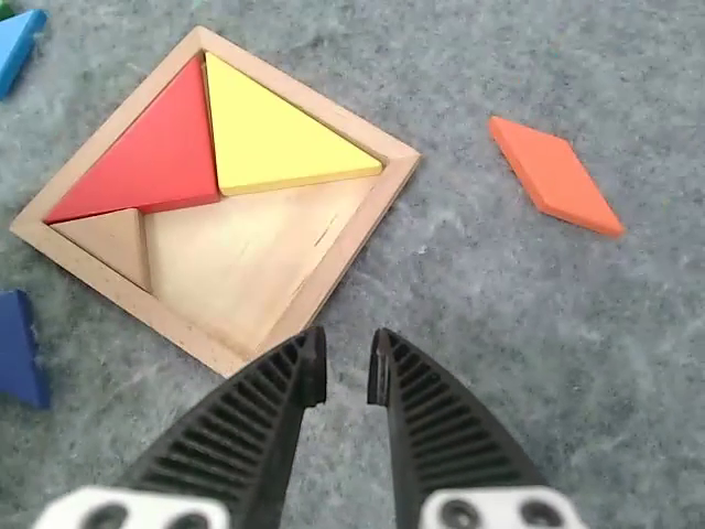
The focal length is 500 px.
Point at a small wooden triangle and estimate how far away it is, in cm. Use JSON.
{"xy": [116, 243], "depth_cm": 20.1}
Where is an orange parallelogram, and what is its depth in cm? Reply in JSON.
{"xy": [554, 175], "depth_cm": 22.0}
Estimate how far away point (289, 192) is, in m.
0.22
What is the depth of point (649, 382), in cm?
20.0
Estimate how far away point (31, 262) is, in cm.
20.6
